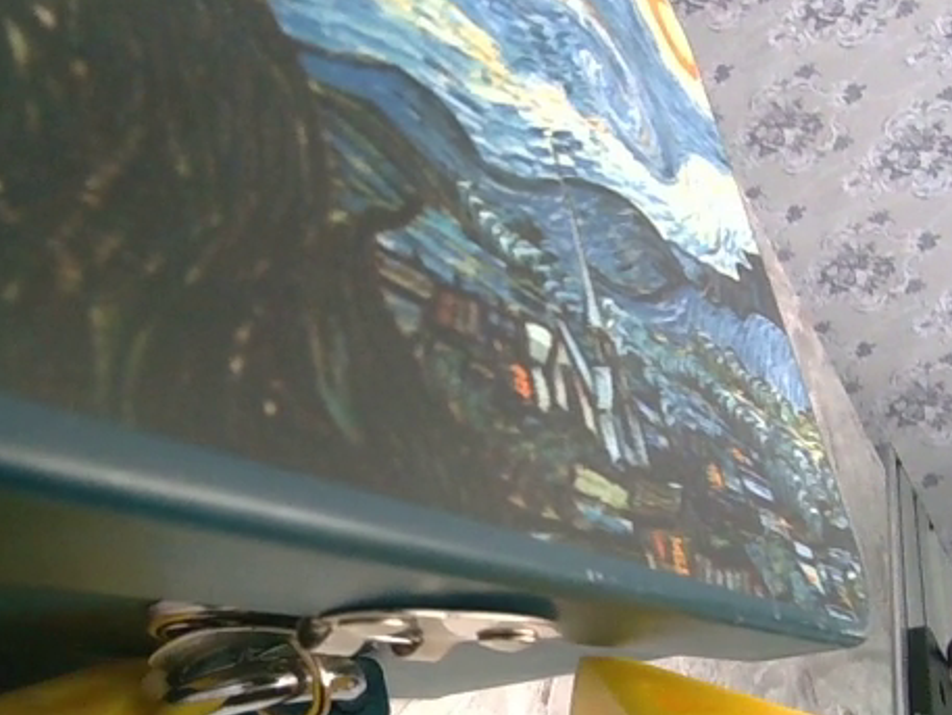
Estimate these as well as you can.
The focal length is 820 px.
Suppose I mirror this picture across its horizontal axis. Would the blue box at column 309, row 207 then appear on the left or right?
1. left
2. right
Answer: 1
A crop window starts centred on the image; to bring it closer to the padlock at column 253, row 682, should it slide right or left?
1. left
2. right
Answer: 1
